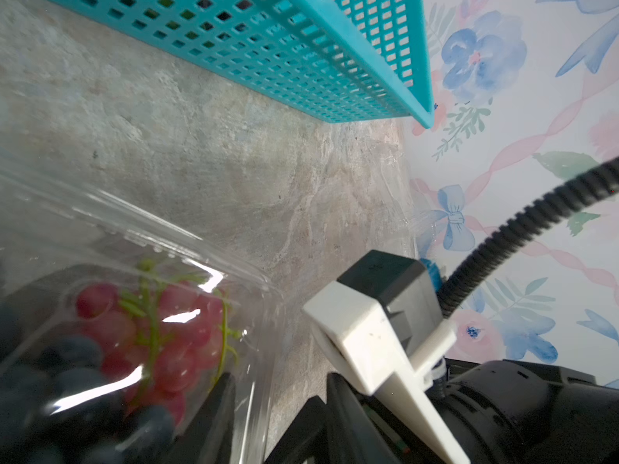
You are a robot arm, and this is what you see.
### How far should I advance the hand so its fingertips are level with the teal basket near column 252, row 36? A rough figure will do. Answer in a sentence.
The along-axis distance from the fingertips to the teal basket near column 252, row 36 works out to 10 centimeters.

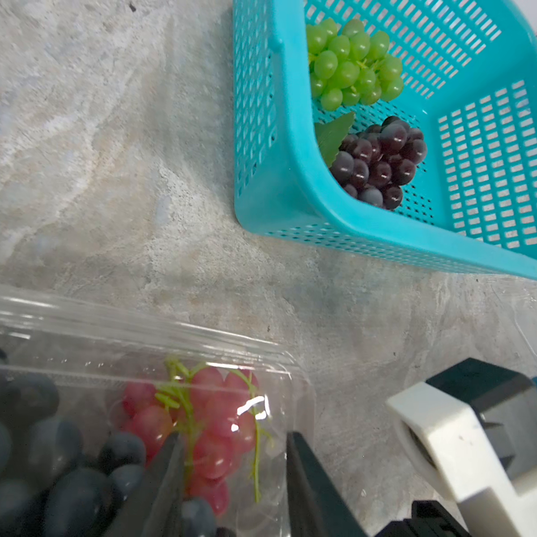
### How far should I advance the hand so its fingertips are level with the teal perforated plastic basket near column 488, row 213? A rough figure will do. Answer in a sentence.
The along-axis distance from the fingertips to the teal perforated plastic basket near column 488, row 213 works out to 25 centimeters.

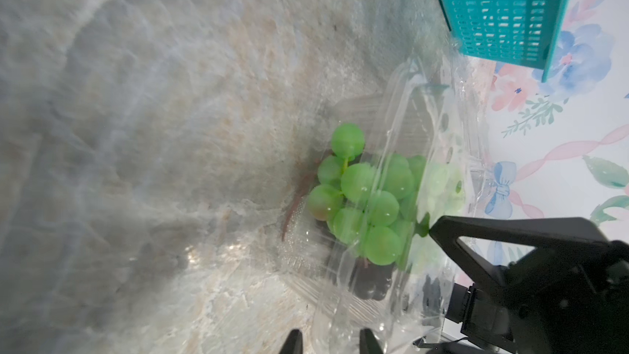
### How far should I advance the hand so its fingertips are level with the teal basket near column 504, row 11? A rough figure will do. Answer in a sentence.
The along-axis distance from the fingertips to the teal basket near column 504, row 11 works out to 22 centimeters.

